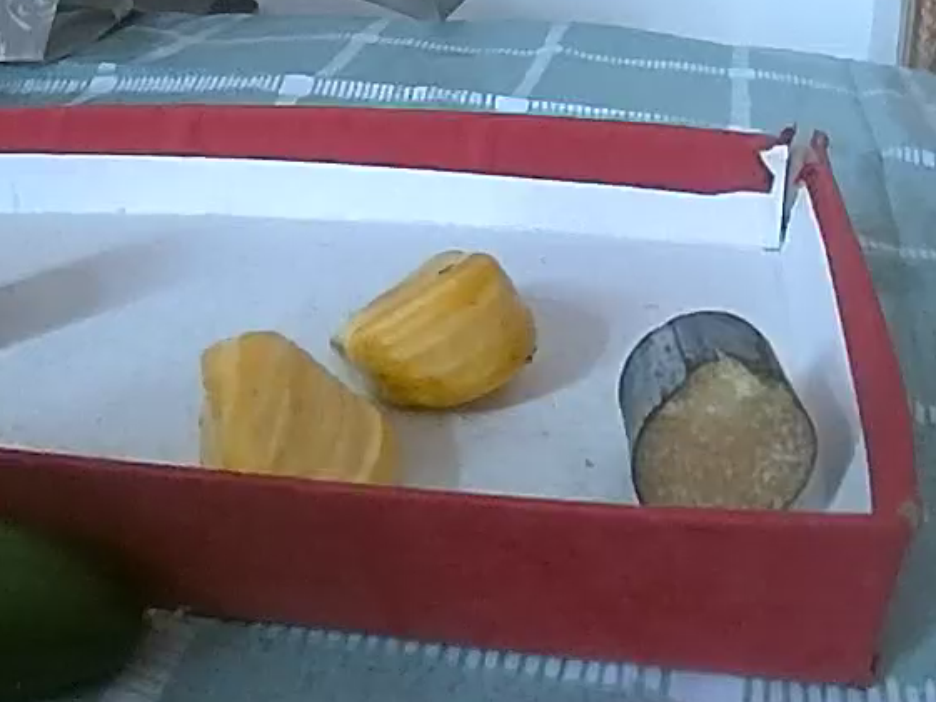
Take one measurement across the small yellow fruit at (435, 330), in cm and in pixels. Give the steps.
Real size ~ 3.1 cm
Edges: (400, 282), (484, 396)
Size in pixels = sqrt((484 - 400)**2 + (396 - 282)**2) = 142 px
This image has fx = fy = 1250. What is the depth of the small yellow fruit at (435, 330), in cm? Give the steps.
Distance from the camera = focal length * real size / size in pixels = 1250 * 3.1 / 142 = 27.3 cm
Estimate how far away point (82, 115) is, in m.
0.370
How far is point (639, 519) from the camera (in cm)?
18.5
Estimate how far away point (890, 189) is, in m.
0.402
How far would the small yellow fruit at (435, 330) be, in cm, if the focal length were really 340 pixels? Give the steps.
Distance from the camera = focal length * real size / size in pixels = 340 * 3.1 / 142 = 7.4 cm
